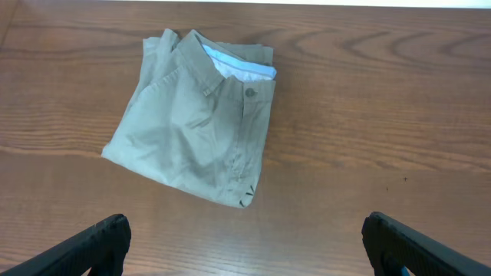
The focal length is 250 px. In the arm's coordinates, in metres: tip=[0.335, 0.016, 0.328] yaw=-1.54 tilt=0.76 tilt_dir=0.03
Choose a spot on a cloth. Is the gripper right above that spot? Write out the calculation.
Cloth: pixel (188, 141)
Going straight down, the gripper lands at: (245, 217)
Error right in the image ≈ -0.100 m
Error up in the image ≈ 0.125 m
Image right, in the arm's axes = (cos(yaw), sin(yaw)) = (cos(-1.54), sin(-1.54)) = (0.031, -1.000)
Image up, in the arm's axes = (-sin(yaw), cos(yaw)) = (1.000, 0.031)
Move = error right · image right + error up · image up = -0.100 · (0.031, -1.000) + 0.125 · (1.000, 0.031) = (0.122, 0.104) m
New position = tip + move = (0.335, 0.016) + (0.122, 0.104) = (0.457, 0.120) m
Length of the move = √(0.122² + 0.104²) = 0.160 m
Lined up (within 0.02 m)? 0.160 ≥ 0.02, so no
